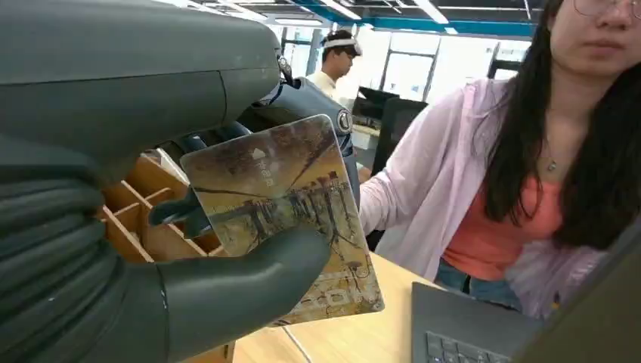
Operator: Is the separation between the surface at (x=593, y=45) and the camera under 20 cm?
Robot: nope
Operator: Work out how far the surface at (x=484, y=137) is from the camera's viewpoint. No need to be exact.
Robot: 60 cm
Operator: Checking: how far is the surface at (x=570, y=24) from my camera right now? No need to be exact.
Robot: 47 cm
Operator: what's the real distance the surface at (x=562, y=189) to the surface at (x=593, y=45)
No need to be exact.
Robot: 23 cm
